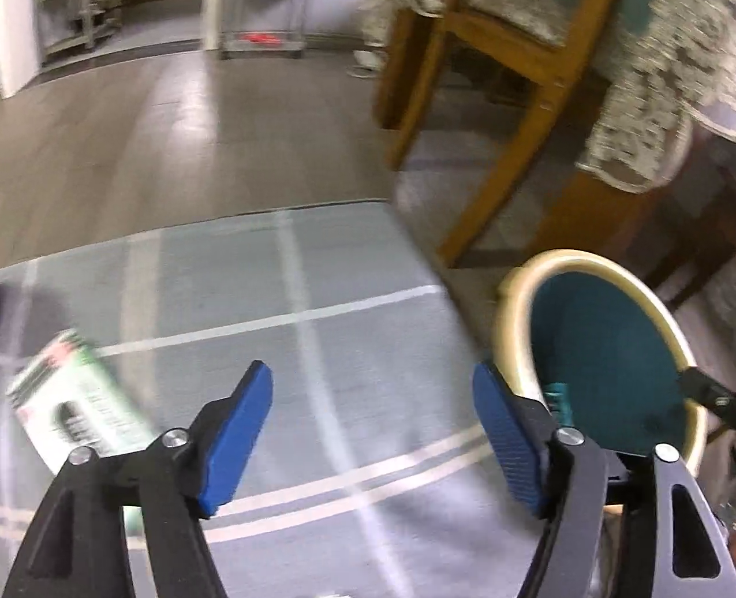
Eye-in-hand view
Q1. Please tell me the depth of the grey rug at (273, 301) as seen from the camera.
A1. Approximately 9.9in

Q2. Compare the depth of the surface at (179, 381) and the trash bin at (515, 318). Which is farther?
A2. The trash bin at (515, 318)

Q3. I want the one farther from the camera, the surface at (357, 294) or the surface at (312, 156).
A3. The surface at (312, 156)

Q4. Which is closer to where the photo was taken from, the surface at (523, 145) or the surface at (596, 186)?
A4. The surface at (596, 186)

